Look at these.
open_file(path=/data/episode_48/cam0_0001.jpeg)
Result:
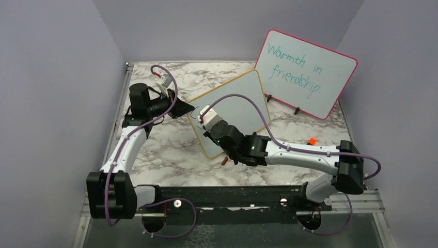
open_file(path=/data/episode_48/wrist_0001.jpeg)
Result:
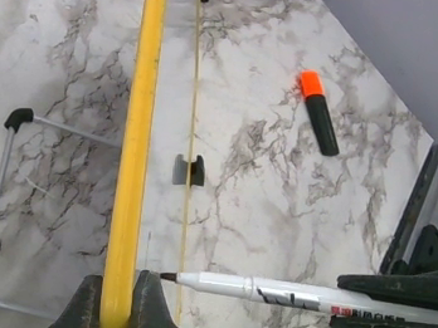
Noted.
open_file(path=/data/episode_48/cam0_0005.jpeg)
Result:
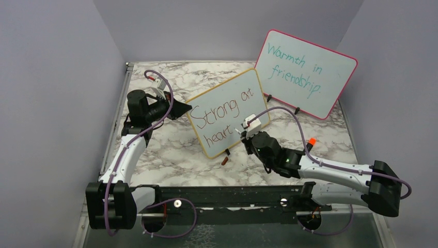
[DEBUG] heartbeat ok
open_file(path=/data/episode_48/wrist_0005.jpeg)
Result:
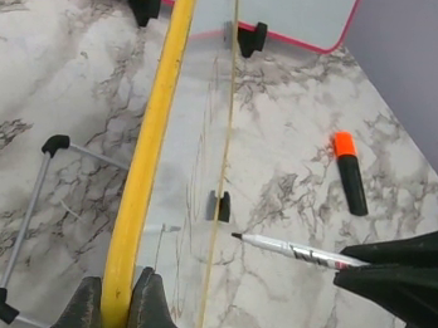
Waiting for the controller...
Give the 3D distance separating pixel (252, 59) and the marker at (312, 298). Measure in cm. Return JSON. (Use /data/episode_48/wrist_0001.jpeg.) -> {"estimate_cm": 46.3}
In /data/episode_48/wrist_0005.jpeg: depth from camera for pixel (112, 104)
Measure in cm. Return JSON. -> {"estimate_cm": 48.5}
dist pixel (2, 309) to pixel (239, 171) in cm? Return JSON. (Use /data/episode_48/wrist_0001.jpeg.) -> {"estimate_cm": 28.0}
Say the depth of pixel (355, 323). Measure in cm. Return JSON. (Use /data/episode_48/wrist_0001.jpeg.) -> {"estimate_cm": 20.8}
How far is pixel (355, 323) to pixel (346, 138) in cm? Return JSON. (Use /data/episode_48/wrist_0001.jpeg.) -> {"estimate_cm": 50.9}
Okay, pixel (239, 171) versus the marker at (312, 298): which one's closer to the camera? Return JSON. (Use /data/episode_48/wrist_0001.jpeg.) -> {"estimate": "marker at (312, 298)"}
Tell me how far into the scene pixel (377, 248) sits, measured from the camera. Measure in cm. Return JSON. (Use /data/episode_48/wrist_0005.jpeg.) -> {"estimate_cm": 35.3}
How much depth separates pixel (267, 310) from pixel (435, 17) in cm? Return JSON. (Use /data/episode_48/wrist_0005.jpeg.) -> {"estimate_cm": 31.3}
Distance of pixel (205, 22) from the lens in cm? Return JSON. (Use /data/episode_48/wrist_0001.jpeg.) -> {"estimate_cm": 61.8}
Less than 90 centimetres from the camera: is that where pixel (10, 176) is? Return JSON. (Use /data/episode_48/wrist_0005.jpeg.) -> {"estimate": true}
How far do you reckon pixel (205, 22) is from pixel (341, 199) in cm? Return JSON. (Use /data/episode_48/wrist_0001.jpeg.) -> {"estimate_cm": 24.8}
